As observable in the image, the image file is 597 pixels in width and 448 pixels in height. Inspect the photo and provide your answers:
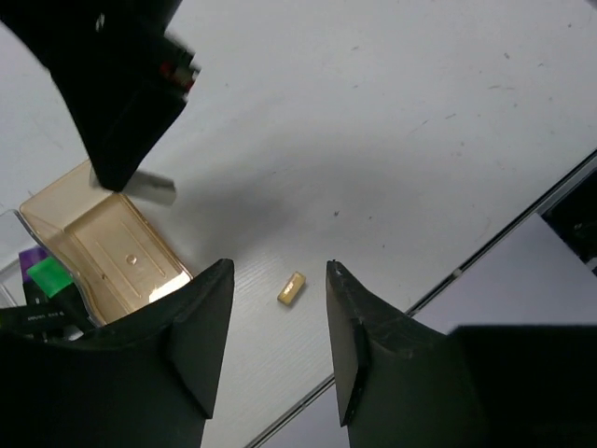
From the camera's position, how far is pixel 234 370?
1.169ft

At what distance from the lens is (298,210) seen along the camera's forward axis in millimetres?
410

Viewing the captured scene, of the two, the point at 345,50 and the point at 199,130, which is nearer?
the point at 199,130

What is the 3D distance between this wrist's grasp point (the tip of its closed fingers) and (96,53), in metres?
0.139

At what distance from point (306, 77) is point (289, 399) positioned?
0.376 m

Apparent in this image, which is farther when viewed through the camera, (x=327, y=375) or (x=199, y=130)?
(x=199, y=130)

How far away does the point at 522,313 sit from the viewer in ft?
1.263

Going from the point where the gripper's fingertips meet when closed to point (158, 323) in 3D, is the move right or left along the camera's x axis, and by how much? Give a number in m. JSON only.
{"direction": "left", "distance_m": 0.025}

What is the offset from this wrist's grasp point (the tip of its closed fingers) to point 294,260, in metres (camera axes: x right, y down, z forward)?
(0.008, 0.019, 0.243)

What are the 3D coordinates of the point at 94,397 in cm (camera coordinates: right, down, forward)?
(-3.0, 2.6, 5.5)

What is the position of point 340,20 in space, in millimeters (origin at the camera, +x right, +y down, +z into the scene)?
(67, -284, 498)

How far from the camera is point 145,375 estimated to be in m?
0.066

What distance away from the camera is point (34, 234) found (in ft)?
1.053

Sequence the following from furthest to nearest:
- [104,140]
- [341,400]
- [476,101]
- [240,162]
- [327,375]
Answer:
[476,101] → [240,162] → [327,375] → [104,140] → [341,400]

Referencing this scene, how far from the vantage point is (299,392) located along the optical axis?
1.157 feet

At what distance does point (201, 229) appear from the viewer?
39.8 cm

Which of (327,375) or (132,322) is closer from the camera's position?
(132,322)

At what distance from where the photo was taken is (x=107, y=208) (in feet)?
1.309

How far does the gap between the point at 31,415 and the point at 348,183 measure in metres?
0.399

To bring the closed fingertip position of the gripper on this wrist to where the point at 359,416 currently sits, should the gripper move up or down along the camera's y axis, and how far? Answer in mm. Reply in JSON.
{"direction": "down", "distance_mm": 26}

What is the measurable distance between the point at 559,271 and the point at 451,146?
18.5cm

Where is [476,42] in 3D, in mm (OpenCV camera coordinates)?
(254, -255, 499)

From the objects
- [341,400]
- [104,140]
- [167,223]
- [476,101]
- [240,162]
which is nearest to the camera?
[341,400]

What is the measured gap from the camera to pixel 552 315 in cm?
38.6

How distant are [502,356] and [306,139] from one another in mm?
422

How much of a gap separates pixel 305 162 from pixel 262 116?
0.081m

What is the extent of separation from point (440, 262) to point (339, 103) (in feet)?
0.745
